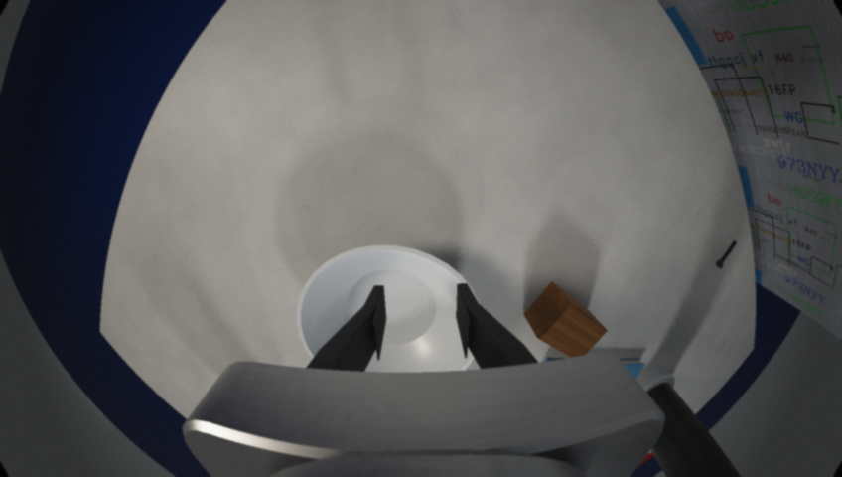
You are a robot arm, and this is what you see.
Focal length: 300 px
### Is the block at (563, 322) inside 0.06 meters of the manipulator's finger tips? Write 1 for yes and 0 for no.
0

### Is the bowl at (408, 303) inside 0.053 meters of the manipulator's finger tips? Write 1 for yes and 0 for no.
0

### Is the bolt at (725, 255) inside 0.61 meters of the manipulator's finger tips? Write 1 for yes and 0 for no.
1

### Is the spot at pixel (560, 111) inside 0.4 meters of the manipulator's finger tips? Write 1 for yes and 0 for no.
1

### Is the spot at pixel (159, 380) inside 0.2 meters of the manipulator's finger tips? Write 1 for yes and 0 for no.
0

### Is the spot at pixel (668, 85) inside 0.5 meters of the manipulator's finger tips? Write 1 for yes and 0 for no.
1

